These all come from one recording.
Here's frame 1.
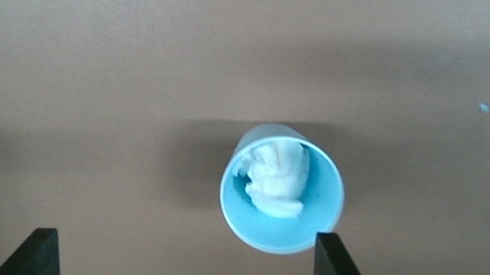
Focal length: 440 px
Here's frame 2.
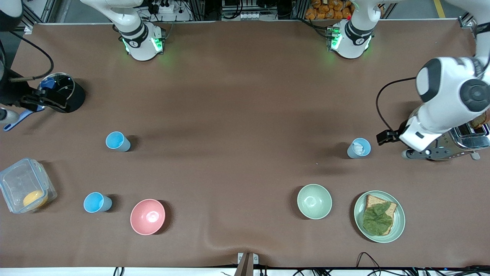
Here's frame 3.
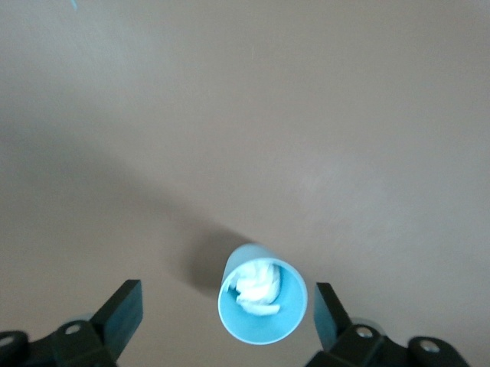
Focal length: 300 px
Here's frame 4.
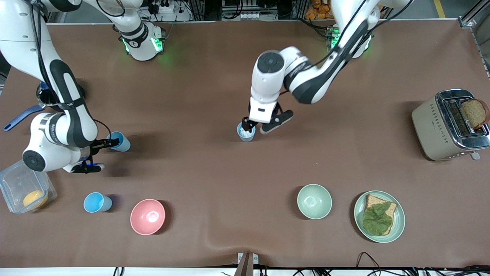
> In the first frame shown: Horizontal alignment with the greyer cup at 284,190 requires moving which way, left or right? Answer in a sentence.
Relative to the end effector, the greyer cup at 284,190 falls on the right.
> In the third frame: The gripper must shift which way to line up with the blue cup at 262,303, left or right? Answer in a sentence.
To grasp the blue cup at 262,303, the jaws have to slide right.
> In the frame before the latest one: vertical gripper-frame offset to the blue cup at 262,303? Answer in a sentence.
In the end effector frame, the vertical misalignment between the approach axis and the blue cup at 262,303 is 61 mm down.
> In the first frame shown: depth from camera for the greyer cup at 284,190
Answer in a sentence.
From the look of it, the greyer cup at 284,190 is 315 mm from the camera.
